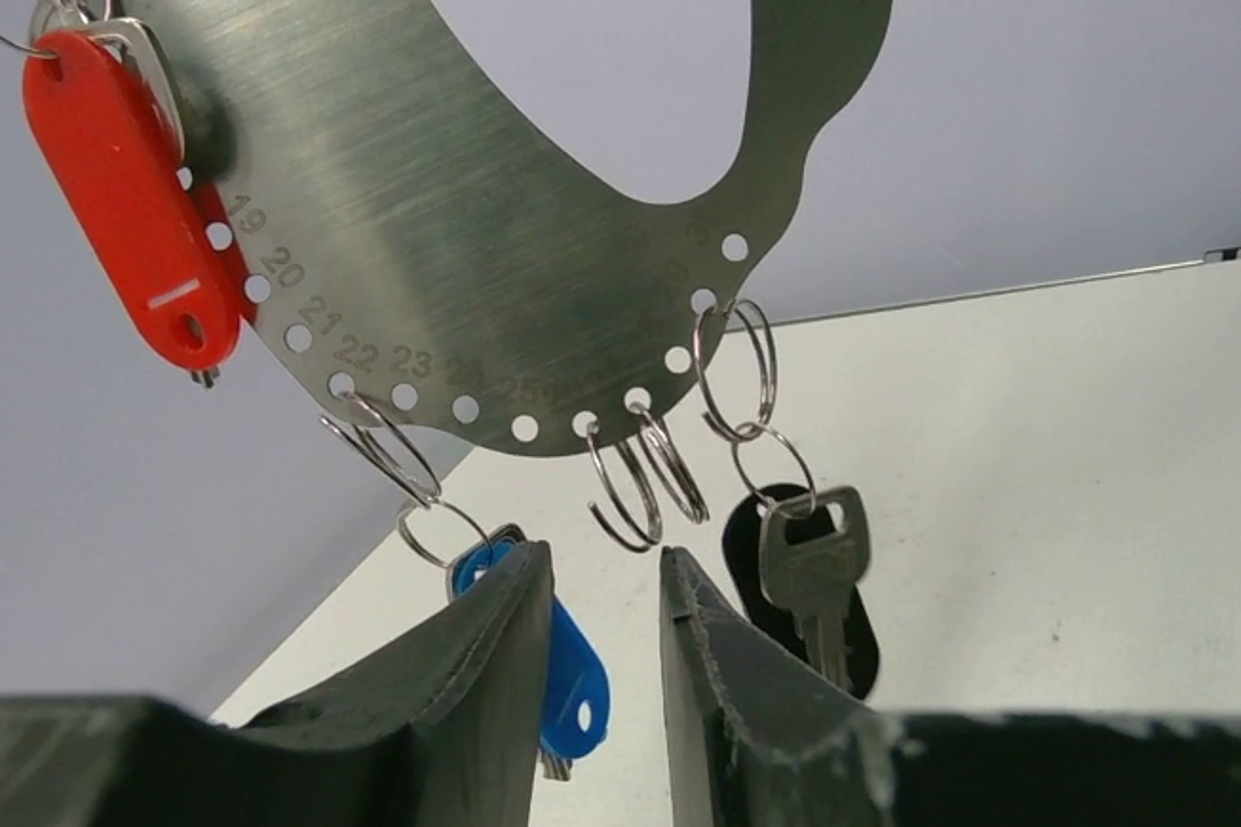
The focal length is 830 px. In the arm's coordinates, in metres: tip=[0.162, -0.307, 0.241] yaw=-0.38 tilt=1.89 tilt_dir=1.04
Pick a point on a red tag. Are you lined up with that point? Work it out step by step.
Red tag: at (101, 137)
Going straight down, the gripper lands at: (603, 559)
Offset right in the image ~ -0.035 m
Offset up in the image ~ 0.002 m
Image right, in the arm's axes = (cos(yaw), sin(yaw)) = (cos(-0.38), sin(-0.38)) = (0.929, -0.371)
Image up, in the arm's axes = (-sin(yaw), cos(yaw)) = (0.371, 0.929)
Move = offset right * image right + offset up * image up = -0.035 * (0.929, -0.371) + 0.002 * (0.371, 0.929) = (-0.032, 0.015) m
New position = tip + move = (0.162, -0.307) + (-0.032, 0.015) = (0.130, -0.292) m
Length of the move = sqrt((-0.032)**2 + 0.015**2) = 0.035 m
Lined up (within 0.02 m)? 0.035 >= 0.02, so no
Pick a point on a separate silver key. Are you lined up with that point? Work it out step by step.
Separate silver key: at (812, 571)
Going straight down, the gripper lands at: (603, 559)
Offset right in the image ~ 0.033 m
Offset up in the image ~ 0.012 m
Image right, in the arm's axes = (cos(yaw), sin(yaw)) = (cos(-0.38), sin(-0.38)) = (0.929, -0.371)
Image up, in the arm's axes = (-sin(yaw), cos(yaw)) = (0.371, 0.929)
Move = offset right * image right + offset up * image up = 0.033 * (0.929, -0.371) + 0.012 * (0.371, 0.929) = (0.035, -0.001) m
New position = tip + move = (0.162, -0.307) + (0.035, -0.001) = (0.197, -0.308) m
Length of the move = sqrt(0.035**2 + (-0.001)**2) = 0.035 m
Lined up (within 0.02 m)? 0.035 >= 0.02, so no
